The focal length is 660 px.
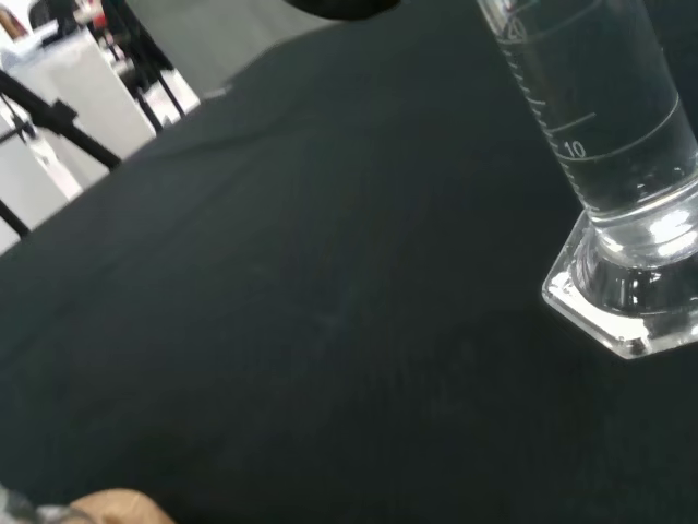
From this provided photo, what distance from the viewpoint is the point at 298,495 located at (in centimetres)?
24.8

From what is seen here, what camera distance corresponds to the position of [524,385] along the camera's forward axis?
0.800ft

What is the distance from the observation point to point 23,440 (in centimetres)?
36.3

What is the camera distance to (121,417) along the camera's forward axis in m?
0.34

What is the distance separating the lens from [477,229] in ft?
1.12

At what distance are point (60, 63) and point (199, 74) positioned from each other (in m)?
0.54

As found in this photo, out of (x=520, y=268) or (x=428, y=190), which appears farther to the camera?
(x=428, y=190)

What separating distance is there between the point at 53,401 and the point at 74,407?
0.078 ft

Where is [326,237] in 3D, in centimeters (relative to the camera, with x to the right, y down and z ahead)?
(-1.6, -1.6, 40.5)

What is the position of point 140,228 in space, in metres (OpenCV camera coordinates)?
(-0.179, -0.029, 0.564)

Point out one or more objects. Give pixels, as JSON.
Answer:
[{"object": "cylinder", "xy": [611, 186]}]

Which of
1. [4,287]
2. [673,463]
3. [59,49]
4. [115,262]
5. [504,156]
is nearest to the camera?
[673,463]

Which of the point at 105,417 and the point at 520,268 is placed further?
the point at 105,417

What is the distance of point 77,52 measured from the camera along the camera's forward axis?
8.535ft

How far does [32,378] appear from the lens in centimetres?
42.0

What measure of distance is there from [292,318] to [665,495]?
0.658ft

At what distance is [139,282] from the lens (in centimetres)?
47.1

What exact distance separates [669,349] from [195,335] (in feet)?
0.80
